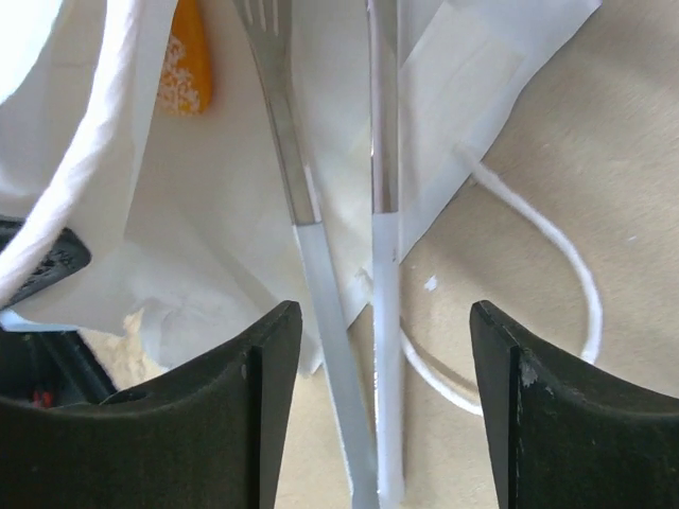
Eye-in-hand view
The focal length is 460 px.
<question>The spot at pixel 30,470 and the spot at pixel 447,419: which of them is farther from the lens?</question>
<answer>spot at pixel 447,419</answer>
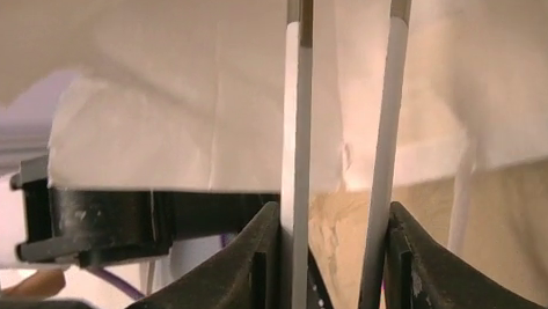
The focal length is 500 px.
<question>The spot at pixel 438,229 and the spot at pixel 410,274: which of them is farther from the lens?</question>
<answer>spot at pixel 438,229</answer>
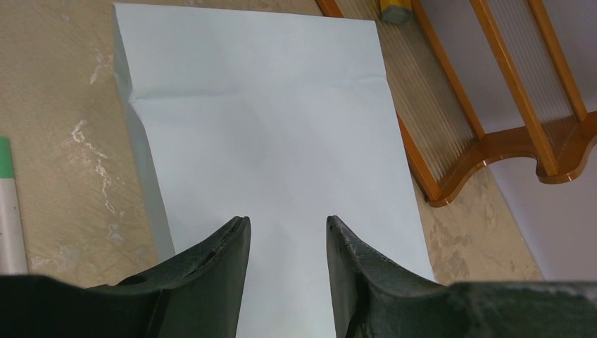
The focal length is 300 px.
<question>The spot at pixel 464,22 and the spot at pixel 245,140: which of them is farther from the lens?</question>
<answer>spot at pixel 464,22</answer>
